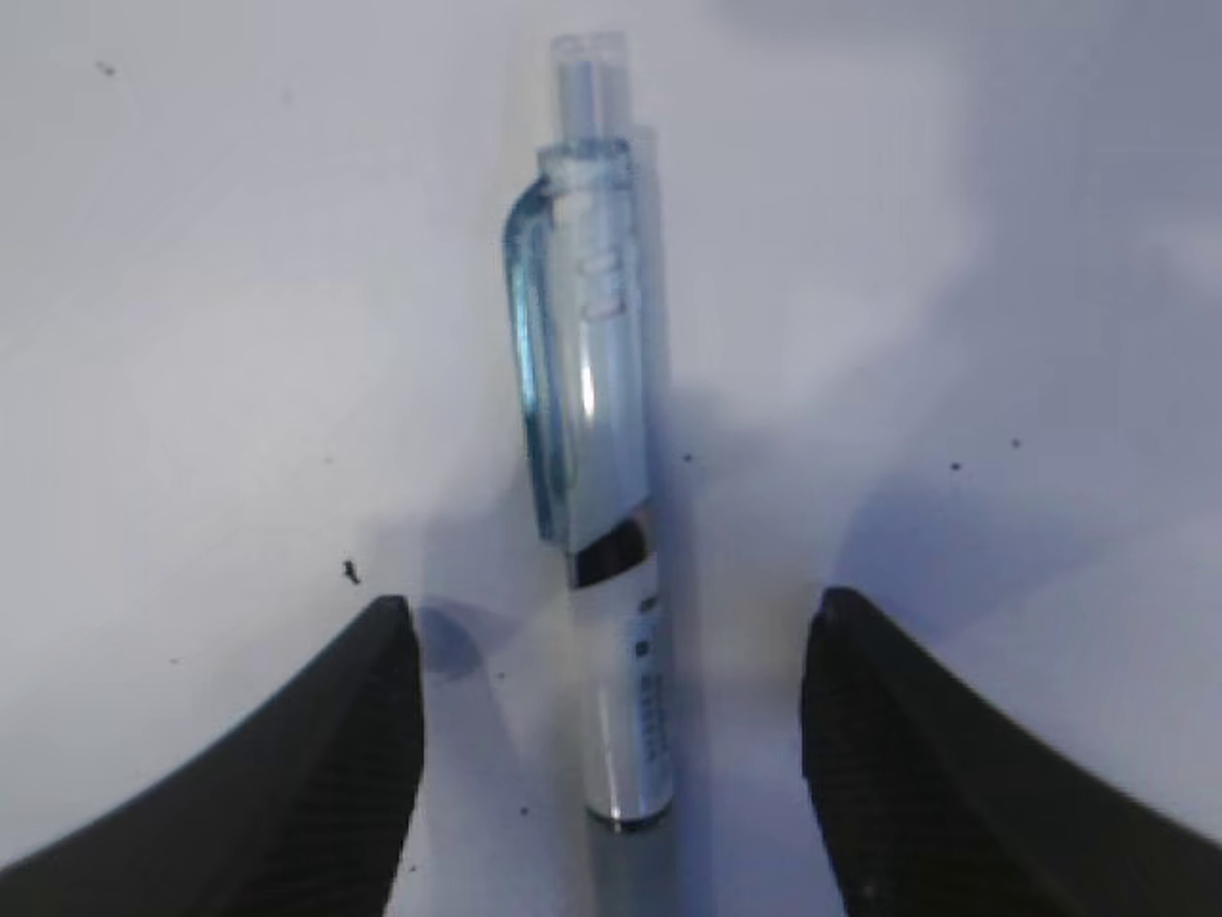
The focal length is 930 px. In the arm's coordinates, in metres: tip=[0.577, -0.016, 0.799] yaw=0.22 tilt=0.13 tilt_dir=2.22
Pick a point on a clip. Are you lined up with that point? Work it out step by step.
Clip: at (537, 421)
Where the gripper would land: (606, 619)
Error right in the image ≈ -0.009 m
Error up in the image ≈ 0.026 m
Image right, in the arm's axes = (cos(yaw), sin(yaw)) = (cos(0.22), sin(0.22)) = (0.976, 0.218)
Image up, in the arm's axes = (-sin(yaw), cos(yaw)) = (-0.218, 0.976)
Move = error right × image right + error up × image up = -0.009 × (0.976, 0.218) + 0.026 × (-0.218, 0.976) = (-0.014, 0.023) m
New position = tip + move = (0.577, -0.016) + (-0.014, 0.023) = (0.563, 0.007) m
Length of the move = √((-0.014)² + 0.023²) = 0.027 m
Lined up (within 0.02 m)? 0.027 ≥ 0.02, so no
